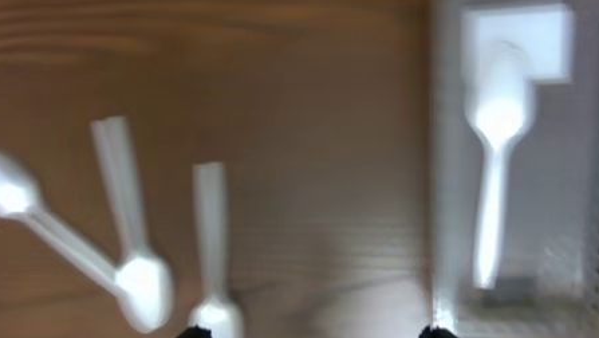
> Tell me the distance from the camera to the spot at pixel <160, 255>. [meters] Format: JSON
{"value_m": 0.346}
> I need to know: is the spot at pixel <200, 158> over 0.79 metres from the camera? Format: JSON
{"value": false}
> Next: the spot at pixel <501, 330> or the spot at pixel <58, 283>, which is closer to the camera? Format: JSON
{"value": "spot at pixel <501, 330>"}
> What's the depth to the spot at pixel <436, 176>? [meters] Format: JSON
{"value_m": 0.301}
